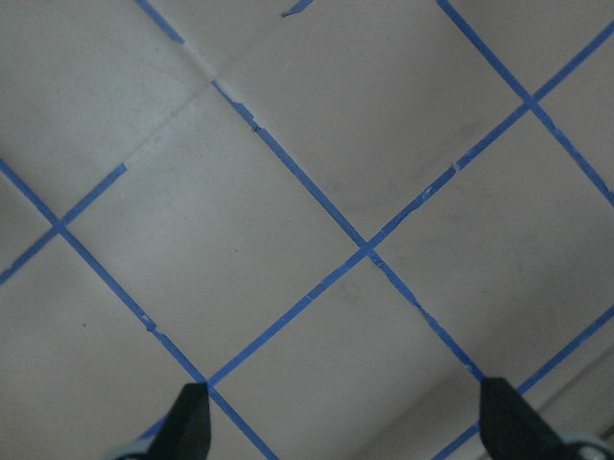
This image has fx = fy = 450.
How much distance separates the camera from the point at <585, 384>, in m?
0.501
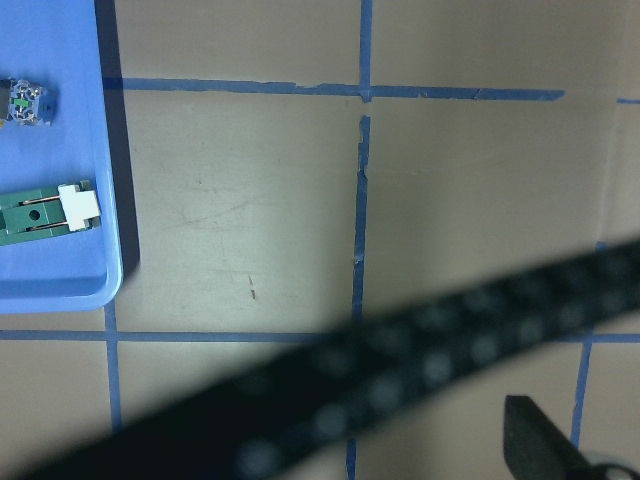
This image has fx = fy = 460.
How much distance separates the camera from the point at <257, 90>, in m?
0.416
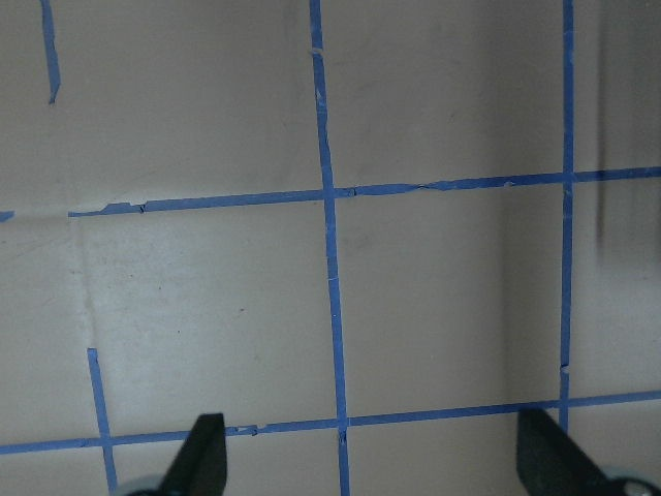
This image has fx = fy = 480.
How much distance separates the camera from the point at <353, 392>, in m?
0.499
